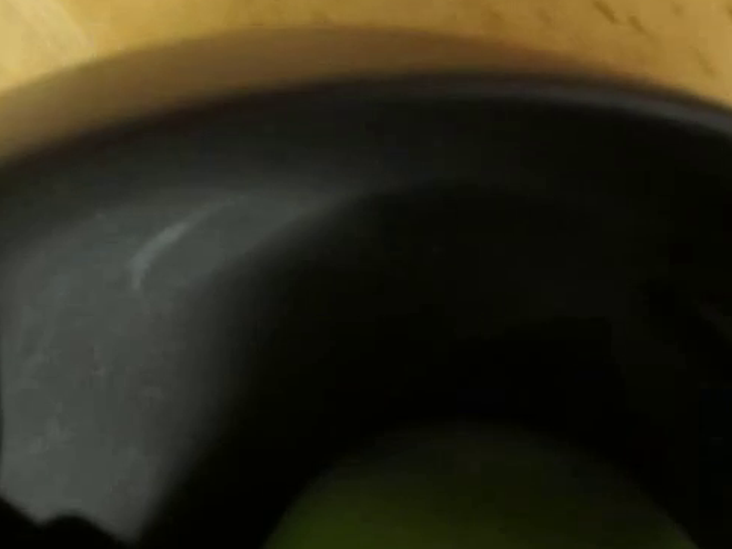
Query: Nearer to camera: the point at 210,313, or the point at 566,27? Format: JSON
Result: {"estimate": "point at 566,27"}
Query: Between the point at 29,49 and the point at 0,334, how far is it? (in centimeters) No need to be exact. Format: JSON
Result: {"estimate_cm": 4}
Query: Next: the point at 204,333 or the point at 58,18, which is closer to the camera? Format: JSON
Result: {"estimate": "point at 58,18"}
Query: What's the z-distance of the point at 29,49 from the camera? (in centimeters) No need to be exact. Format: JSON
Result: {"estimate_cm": 15}
